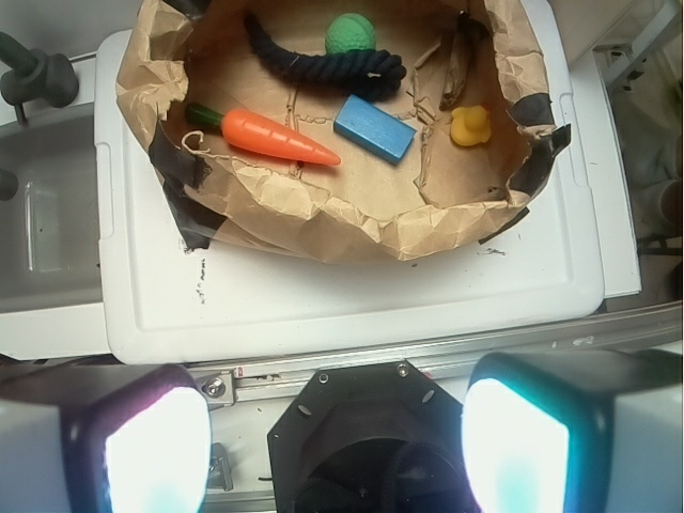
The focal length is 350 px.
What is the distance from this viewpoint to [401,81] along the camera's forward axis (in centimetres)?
29.7

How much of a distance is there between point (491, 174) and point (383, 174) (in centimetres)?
8.8

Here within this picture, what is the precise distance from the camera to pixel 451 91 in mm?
285

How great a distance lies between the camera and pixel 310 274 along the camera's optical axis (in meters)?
0.295

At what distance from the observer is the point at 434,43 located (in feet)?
0.962

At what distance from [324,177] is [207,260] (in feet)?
0.392

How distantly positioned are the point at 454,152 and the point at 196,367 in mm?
281

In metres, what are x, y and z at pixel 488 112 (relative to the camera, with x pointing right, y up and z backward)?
(0.130, 0.118, -0.273)

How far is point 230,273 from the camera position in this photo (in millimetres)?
296

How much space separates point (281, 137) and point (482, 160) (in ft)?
0.540

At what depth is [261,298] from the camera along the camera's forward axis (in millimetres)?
295

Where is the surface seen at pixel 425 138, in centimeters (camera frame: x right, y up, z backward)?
(8.5, 10.3, -29.3)

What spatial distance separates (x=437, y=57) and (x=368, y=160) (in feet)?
0.359

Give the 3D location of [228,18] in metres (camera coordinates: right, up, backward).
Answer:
(-0.080, 0.202, -0.280)

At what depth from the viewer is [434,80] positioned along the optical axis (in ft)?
0.962

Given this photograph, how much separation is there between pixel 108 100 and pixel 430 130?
0.286 meters

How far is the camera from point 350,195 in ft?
0.958

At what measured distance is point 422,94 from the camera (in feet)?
0.964
